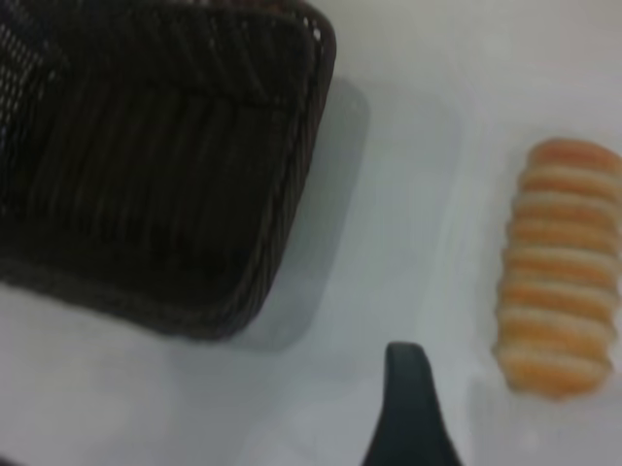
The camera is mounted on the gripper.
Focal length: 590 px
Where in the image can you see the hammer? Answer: Can't see any hammer.
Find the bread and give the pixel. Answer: (559, 266)
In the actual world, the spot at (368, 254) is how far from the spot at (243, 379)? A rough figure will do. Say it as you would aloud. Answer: Twelve centimetres.
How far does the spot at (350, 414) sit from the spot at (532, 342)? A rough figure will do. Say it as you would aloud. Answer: Twelve centimetres.
